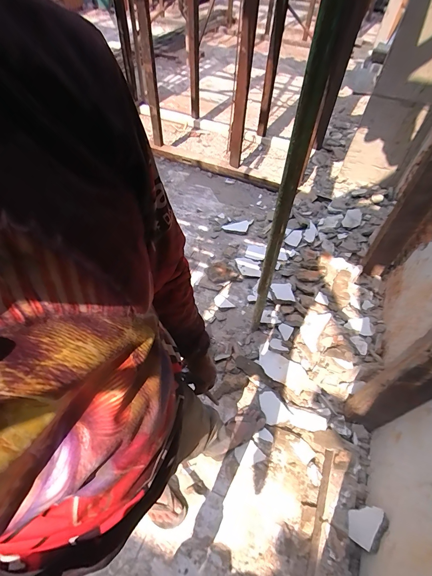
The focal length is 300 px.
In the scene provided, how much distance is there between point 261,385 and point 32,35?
127.7 cm

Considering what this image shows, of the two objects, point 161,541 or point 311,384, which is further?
point 311,384

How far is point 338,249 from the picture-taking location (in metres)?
1.768

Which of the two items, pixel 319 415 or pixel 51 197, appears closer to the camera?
pixel 51 197

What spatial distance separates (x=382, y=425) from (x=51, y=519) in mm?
1138

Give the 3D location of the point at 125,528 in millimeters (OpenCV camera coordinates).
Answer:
(-121, 322, 395)

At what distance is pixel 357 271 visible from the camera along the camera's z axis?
1584 millimetres

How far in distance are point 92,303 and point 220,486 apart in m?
1.129

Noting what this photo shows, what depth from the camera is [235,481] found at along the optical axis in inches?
42.62

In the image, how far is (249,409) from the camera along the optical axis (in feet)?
4.039

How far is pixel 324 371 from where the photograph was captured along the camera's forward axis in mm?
1253

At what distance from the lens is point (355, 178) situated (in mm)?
2169

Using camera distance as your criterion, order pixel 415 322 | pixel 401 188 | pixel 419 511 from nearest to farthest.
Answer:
pixel 419 511 < pixel 415 322 < pixel 401 188

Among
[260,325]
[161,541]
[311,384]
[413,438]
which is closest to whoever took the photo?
[413,438]

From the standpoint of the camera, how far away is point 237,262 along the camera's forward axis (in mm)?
1706

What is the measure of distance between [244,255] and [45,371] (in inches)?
63.14

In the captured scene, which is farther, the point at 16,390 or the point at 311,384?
the point at 311,384

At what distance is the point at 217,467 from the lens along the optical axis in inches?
43.45

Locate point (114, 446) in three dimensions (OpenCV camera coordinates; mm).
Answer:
(-87, 136, 253)

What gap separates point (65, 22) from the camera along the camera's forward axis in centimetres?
17.7

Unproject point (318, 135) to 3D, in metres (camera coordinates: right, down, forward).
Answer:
(0.742, -1.106, 2.135)

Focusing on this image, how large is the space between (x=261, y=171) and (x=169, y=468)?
2.086m

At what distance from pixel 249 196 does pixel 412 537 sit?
191.7cm
